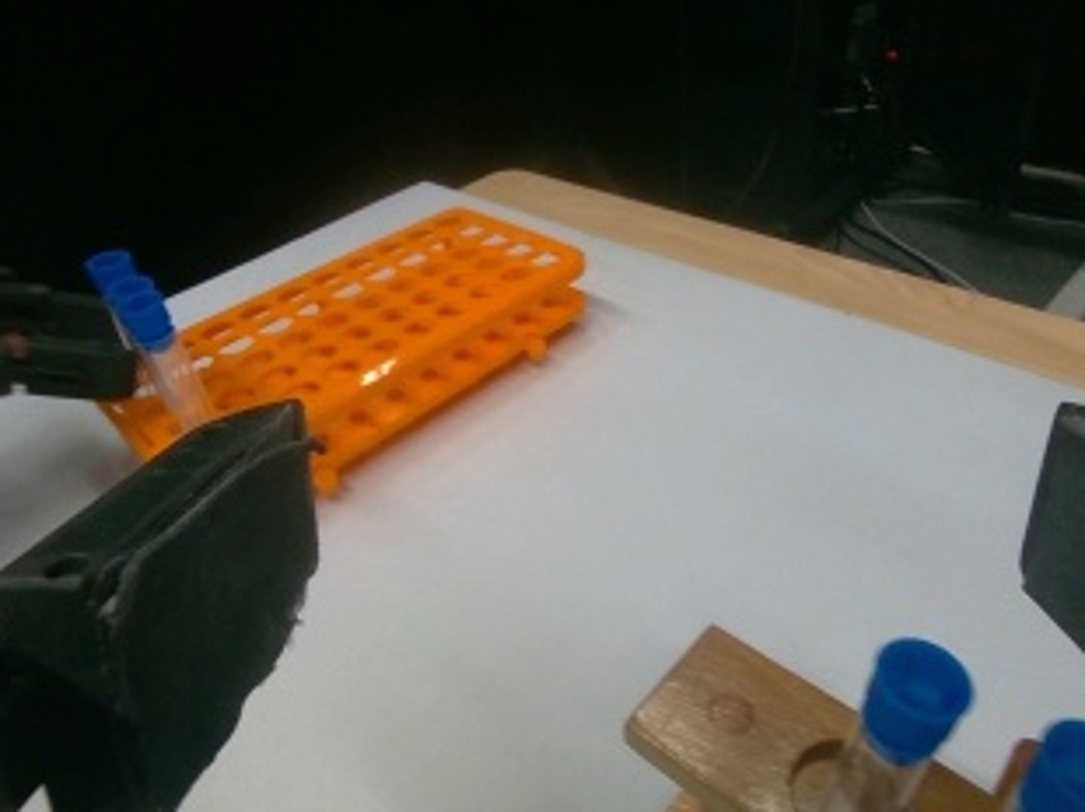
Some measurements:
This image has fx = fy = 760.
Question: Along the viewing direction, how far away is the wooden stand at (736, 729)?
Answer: 16.7 centimetres

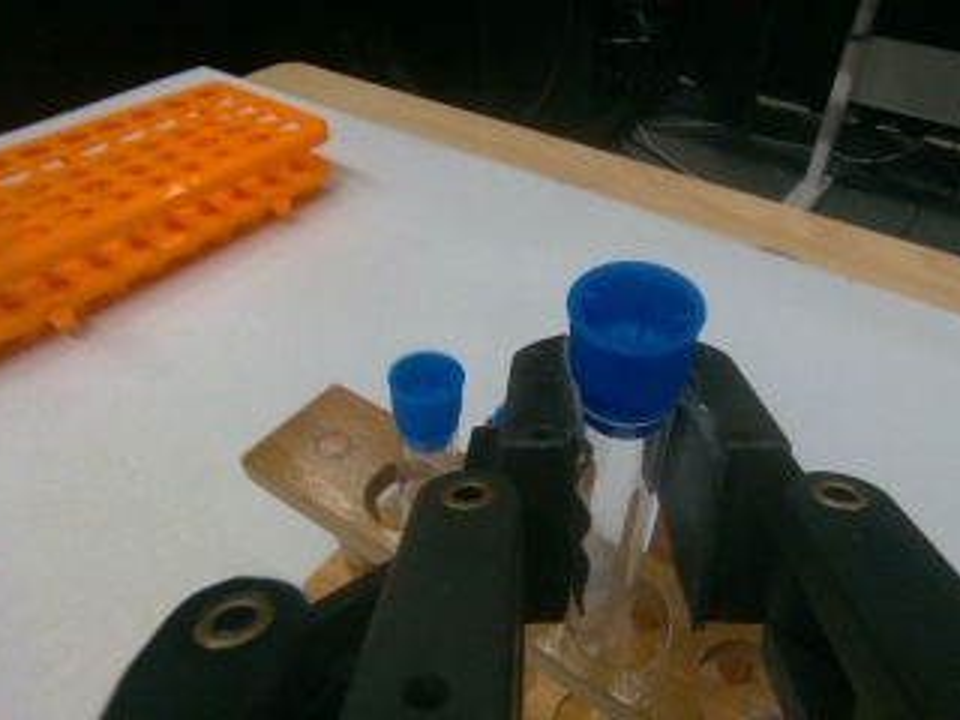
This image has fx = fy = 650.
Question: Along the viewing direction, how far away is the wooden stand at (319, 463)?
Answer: 17.2 centimetres

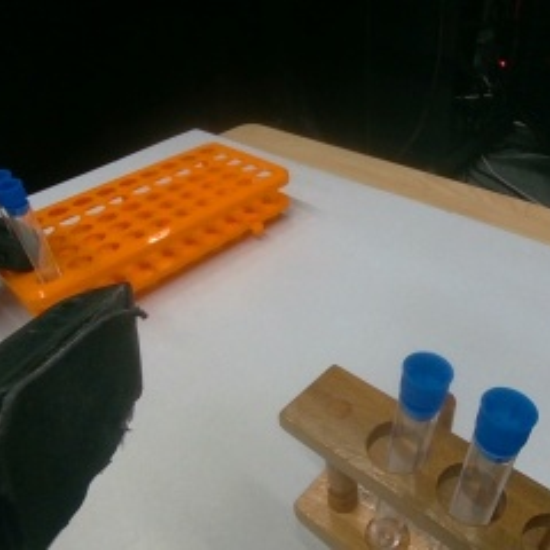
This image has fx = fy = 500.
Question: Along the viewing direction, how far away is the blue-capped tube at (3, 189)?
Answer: 30.3 centimetres

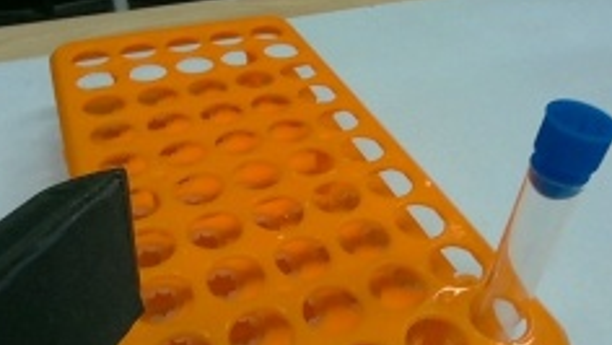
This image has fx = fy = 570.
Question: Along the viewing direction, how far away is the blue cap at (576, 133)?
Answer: 12.3 centimetres

